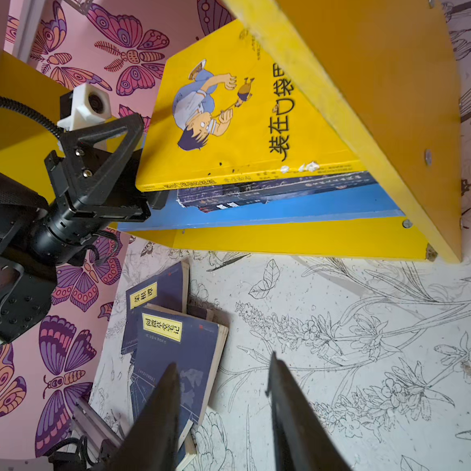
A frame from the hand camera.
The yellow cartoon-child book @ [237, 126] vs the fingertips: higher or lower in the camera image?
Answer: Higher.
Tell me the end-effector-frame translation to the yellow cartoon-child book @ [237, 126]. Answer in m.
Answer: Right by 0.013 m / up by 0.053 m / forward by 0.157 m.
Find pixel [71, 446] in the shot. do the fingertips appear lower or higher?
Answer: Higher.
